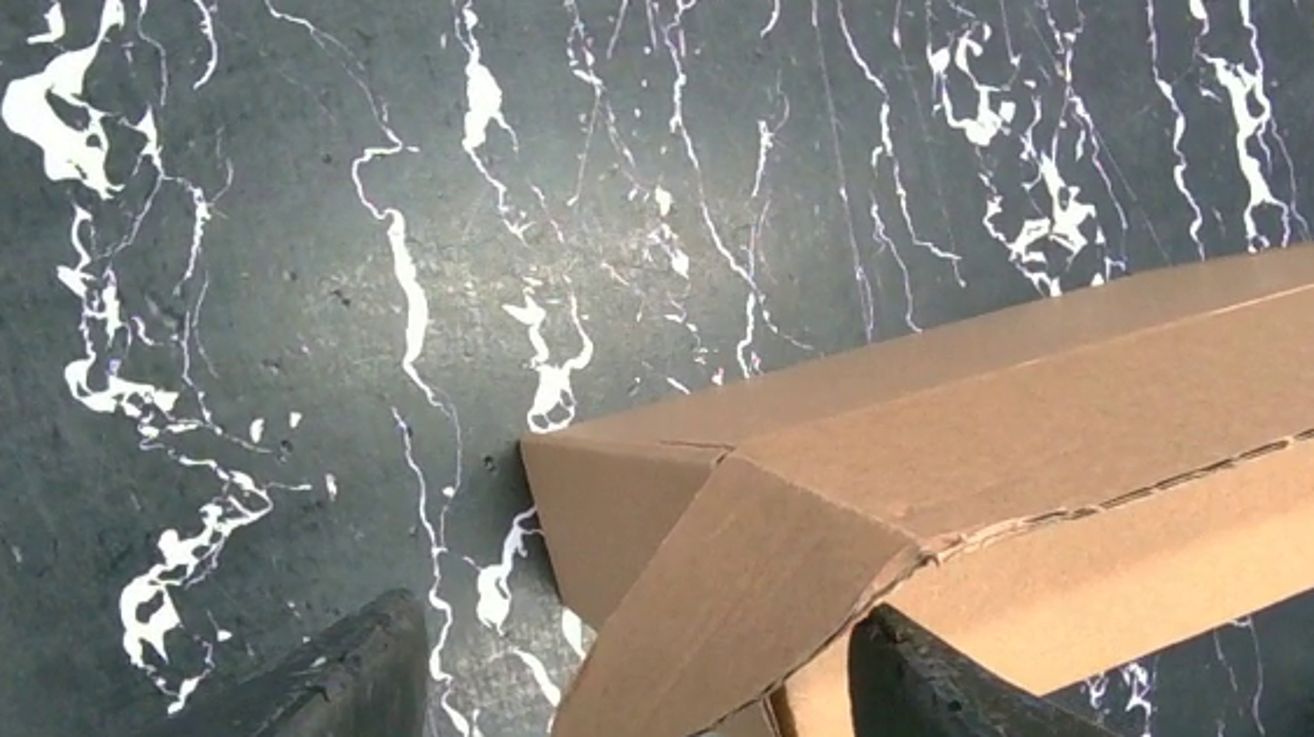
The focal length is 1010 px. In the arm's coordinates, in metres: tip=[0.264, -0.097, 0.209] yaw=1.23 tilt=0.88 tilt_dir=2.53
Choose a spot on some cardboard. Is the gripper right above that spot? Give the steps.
Cardboard: at (1084, 469)
Going straight down, the gripper lands at: (459, 509)
Offset right in the image ~ 0.065 m
Offset up in the image ~ 0.019 m
Image right, in the arm's axes = (cos(yaw), sin(yaw)) = (cos(1.23), sin(1.23)) = (0.334, 0.942)
Image up, in the arm's axes = (-sin(yaw), cos(yaw)) = (-0.942, 0.334)
Move = offset right * image right + offset up * image up = 0.065 * (0.334, 0.942) + 0.019 * (-0.942, 0.334) = (0.004, 0.068) m
Goal = tip + move = (0.264, -0.097) + (0.004, 0.068) = (0.268, -0.029) m
Length of the move = sqrt(0.004**2 + 0.068**2) = 0.068 m
Lined up (within 0.02 m)? 0.068 >= 0.02, so no
